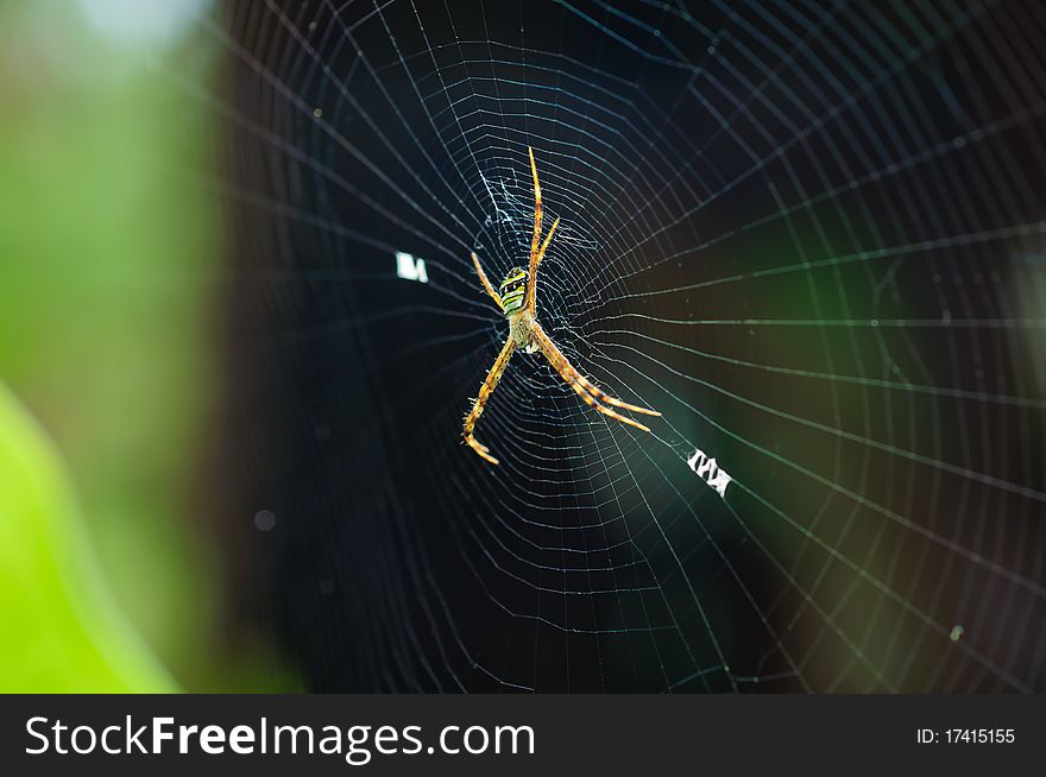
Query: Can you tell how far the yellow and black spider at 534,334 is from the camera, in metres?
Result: Close to 0.175 metres.
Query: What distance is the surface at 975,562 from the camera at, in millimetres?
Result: 153 millimetres or so.
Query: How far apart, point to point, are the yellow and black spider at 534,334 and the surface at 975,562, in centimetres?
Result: About 5.9 centimetres apart.
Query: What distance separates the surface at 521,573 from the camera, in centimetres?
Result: Somewhere near 18.0 centimetres.
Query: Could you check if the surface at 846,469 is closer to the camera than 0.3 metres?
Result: yes
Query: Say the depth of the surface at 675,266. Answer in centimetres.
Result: The surface at 675,266 sits about 15.9 centimetres away.
